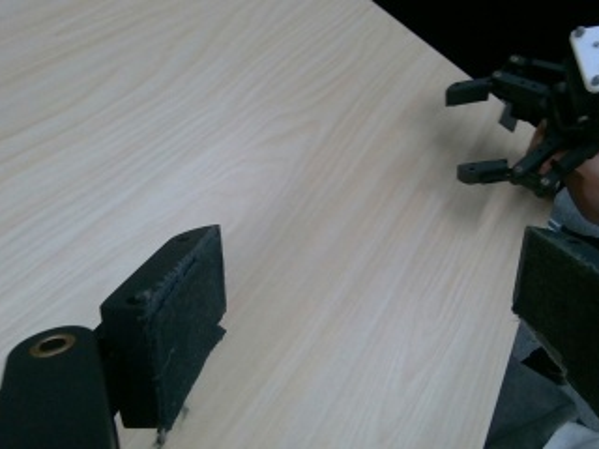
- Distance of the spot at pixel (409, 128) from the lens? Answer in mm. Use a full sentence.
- The spot at pixel (409, 128) appears at a camera distance of 393 mm.
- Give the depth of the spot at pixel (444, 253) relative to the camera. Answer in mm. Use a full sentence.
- The spot at pixel (444, 253) lies at roughly 332 mm from the camera.
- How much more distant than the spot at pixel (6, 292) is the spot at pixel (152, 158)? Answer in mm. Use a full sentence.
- The spot at pixel (152, 158) is farther from the camera than the spot at pixel (6, 292) by 64 mm.
